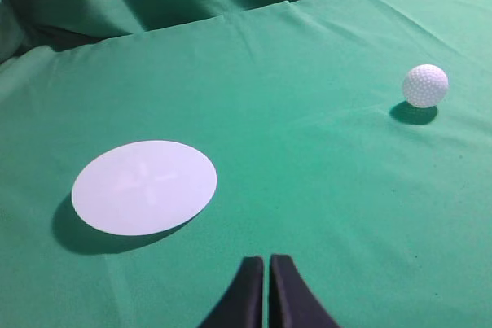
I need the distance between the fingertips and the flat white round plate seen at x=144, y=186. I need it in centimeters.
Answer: 24.6 cm away.
